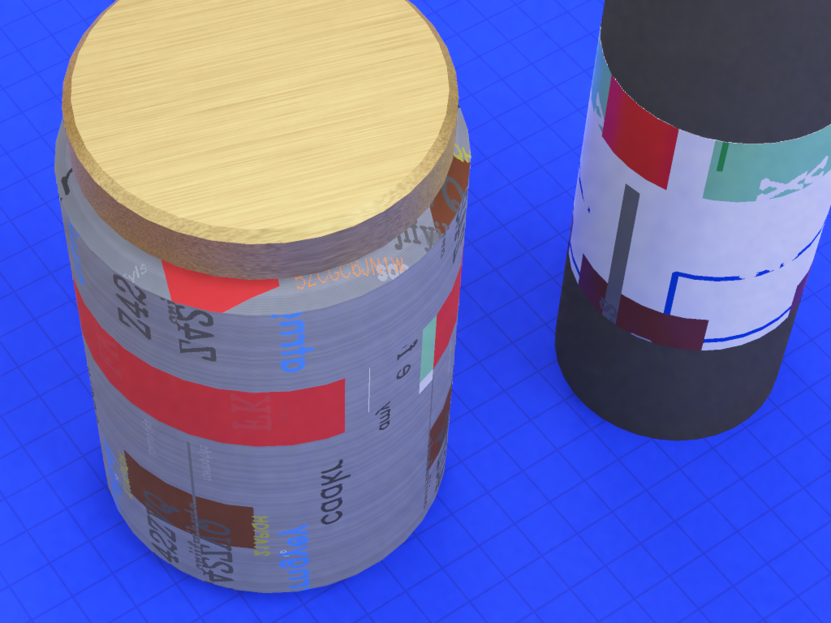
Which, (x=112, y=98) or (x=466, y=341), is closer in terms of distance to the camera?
(x=112, y=98)

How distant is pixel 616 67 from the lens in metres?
0.43

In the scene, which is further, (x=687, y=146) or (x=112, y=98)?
(x=687, y=146)

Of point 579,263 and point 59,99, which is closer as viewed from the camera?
point 579,263

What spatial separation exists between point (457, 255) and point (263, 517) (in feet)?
0.25

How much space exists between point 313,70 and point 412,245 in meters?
0.04

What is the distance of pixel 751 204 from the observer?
0.44m

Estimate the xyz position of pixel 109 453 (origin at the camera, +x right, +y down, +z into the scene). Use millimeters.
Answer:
(-72, 33, 473)

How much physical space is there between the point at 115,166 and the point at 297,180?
0.115 ft

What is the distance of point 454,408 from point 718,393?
2.70 inches

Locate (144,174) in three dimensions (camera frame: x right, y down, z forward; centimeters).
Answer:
(-5.2, -2.6, 38.8)

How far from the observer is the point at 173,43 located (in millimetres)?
409

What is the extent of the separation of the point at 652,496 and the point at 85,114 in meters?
0.19

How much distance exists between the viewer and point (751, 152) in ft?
1.41

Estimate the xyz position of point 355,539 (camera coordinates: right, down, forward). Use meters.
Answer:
(-0.014, 0.054, 0.472)

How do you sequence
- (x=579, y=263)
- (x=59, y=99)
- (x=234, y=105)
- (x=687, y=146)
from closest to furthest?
1. (x=234, y=105)
2. (x=687, y=146)
3. (x=579, y=263)
4. (x=59, y=99)

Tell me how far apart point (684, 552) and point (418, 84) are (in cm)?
15.7

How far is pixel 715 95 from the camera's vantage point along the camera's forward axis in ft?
1.37

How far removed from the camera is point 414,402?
0.45m

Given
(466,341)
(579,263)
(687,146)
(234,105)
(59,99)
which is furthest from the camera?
(59,99)

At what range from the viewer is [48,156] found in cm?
57.0

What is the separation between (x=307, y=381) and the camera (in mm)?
413

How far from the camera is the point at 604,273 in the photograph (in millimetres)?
481
